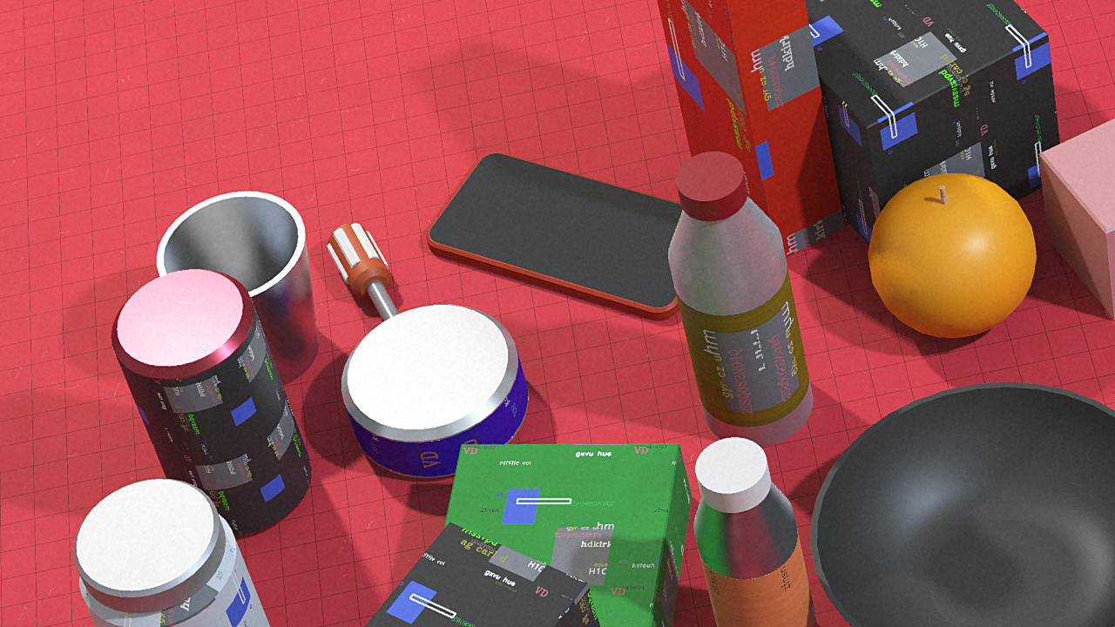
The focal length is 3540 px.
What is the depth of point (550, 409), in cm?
167.7
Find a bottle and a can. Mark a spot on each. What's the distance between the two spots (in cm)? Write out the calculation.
Bottle: pixel (737, 306), depth ~ 156.7 cm
Can: pixel (434, 388), depth ~ 165.2 cm
Gap in the image plane ~ 14.3 cm
Depth gap = 165.2 - 156.7 = 8.5 cm
Straight-line distance = sqrt(gap in the image plane**2 + depth gap**2) = sqrt(14.3**2 + 8.5**2) = 16.6 cm
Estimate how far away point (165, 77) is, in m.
1.883
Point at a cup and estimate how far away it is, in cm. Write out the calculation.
Location: (257, 259)
Edges: (190, 209), (315, 320)
Size in pixels = sqrt((315 - 190)**2 + (320 - 209)**2) = 167 px
Physical size ~ 8.0 cm
Depth = focal length * physical size / size in pixels = 3540 * 8.0 / 167 = 169.6 cm
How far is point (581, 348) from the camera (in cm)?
169.9
